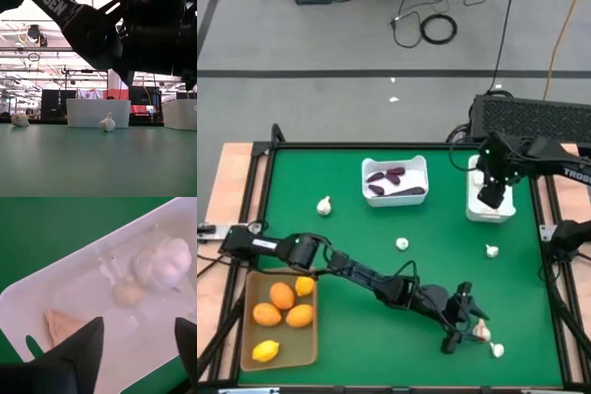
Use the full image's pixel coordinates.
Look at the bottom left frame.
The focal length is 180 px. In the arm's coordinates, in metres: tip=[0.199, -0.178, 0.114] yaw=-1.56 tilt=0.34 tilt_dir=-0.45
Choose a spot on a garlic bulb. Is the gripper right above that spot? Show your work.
Garlic bulb: at (163, 263)
Going straight down, the gripper lands at: (115, 304)
Gap right in the picture: about 0.041 m
Gap up in the picture: about 0.046 m
Picture right, in the arm's axes = (cos(yaw), sin(yaw)) = (cos(-1.56), sin(-1.56)) = (0.011, -1.000)
Picture up, in the arm's axes = (-sin(yaw), cos(yaw)) = (1.000, 0.011)
Move = gap right * picture right + gap up * picture up = 0.041 * (0.011, -1.000) + 0.046 * (1.000, 0.011) = (0.046, -0.040) m
Goal = tip + move = (0.199, -0.178) + (0.046, -0.040) = (0.245, -0.218) m
Length of the move = sqrt(0.046^2 + (-0.040)^2) = 0.061 m
Lined up (within 0.02 m)? 0.061 >= 0.02, so no
